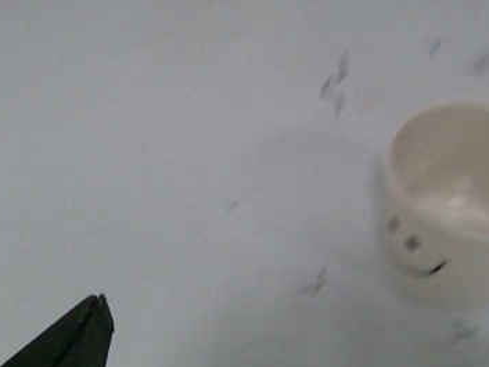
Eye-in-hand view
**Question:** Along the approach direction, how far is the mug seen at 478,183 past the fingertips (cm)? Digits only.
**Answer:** 22.9

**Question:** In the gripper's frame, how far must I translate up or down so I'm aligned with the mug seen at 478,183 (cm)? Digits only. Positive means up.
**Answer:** -10.7

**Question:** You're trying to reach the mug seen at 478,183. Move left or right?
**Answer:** right

